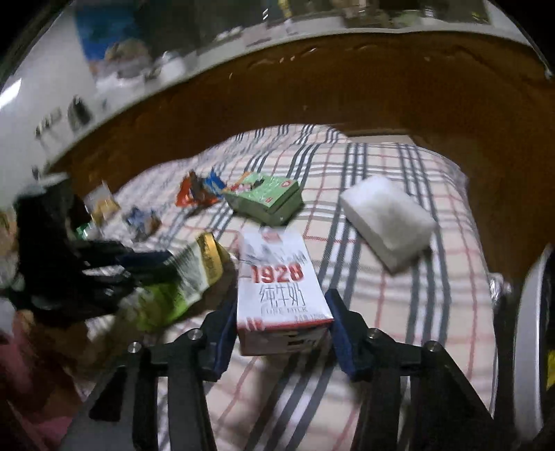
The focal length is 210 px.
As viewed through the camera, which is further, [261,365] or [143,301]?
[143,301]

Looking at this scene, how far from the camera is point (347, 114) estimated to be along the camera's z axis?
1197 mm

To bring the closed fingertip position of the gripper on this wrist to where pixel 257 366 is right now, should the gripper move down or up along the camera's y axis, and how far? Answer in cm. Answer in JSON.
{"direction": "down", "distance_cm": 5.5}

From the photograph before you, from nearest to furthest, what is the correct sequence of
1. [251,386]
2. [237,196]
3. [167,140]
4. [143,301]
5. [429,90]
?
[251,386] < [143,301] < [237,196] < [429,90] < [167,140]

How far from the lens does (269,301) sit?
10.1cm

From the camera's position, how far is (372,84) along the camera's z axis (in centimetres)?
98.7

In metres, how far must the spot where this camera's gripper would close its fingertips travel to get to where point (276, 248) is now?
0.03

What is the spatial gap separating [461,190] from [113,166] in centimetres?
113.5

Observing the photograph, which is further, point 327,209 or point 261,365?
point 327,209

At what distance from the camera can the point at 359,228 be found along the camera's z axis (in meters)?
0.18

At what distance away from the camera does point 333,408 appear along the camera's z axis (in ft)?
0.32

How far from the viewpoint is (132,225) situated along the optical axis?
28.2cm

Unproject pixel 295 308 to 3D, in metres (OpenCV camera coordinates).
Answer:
(0.006, 0.033, 0.098)

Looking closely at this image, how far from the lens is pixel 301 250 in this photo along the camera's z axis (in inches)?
5.70

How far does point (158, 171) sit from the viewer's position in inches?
19.61

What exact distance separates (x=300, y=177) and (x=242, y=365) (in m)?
0.23

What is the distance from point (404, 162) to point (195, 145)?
1376 mm

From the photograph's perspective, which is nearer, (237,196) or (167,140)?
(237,196)

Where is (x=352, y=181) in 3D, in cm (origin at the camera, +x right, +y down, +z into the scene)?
(8.4, -6.8, 23.8)

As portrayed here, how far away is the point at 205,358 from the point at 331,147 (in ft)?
1.04

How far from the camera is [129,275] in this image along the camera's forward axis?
0.14 meters

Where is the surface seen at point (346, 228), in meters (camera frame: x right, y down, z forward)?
(0.061, -0.010, 0.196)

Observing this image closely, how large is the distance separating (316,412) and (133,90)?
1.43m

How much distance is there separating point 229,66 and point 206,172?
1.21 meters

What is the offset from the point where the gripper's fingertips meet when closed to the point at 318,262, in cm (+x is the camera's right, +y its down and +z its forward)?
(3.0, -1.6, 5.2)

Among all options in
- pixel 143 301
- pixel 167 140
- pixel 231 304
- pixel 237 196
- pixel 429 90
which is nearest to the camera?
pixel 231 304

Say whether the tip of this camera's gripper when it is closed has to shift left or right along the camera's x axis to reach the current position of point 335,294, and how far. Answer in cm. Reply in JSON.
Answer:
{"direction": "right", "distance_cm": 2.7}
